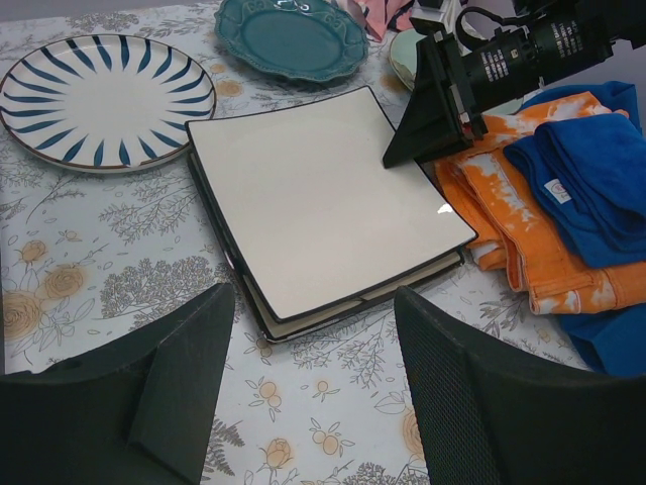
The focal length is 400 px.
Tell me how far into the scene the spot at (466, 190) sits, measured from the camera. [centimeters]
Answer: 40.7 cm
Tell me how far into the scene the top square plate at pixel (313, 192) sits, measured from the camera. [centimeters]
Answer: 37.4 cm
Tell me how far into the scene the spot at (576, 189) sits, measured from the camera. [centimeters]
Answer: 37.6 cm
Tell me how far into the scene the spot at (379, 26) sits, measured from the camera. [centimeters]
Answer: 57.7 cm
